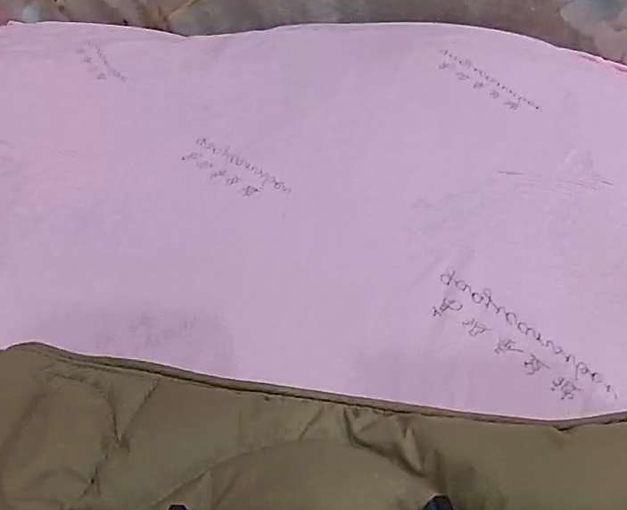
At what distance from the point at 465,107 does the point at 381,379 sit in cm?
27.3

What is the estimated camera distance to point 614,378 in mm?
214

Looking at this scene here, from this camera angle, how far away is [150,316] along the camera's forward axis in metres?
0.243

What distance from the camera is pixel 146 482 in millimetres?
119

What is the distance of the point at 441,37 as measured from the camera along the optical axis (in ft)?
1.638

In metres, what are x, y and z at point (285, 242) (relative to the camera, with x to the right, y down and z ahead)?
(-0.014, -0.007, 0.290)

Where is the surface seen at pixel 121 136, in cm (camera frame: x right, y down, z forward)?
(-13.9, -9.2, 38.2)

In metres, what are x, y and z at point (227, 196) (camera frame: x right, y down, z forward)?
(-0.051, -0.036, 0.328)

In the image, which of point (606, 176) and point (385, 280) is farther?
point (606, 176)

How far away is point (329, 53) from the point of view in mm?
488

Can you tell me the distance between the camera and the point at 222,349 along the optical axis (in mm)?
229

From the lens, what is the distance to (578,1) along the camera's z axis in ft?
1.672

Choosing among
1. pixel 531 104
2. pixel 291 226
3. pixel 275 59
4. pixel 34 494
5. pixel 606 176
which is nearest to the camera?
pixel 34 494

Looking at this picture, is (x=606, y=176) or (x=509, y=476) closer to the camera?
(x=509, y=476)

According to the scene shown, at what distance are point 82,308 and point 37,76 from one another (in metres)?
0.295

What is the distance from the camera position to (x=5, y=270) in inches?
10.55

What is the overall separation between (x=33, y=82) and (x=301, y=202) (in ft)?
0.932

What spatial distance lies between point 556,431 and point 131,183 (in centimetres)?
29.0

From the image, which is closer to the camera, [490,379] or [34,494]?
[34,494]

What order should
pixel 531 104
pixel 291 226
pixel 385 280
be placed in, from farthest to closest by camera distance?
pixel 531 104, pixel 291 226, pixel 385 280

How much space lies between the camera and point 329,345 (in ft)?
0.758

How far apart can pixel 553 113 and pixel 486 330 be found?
0.259 meters

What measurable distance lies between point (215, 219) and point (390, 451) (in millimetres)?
207
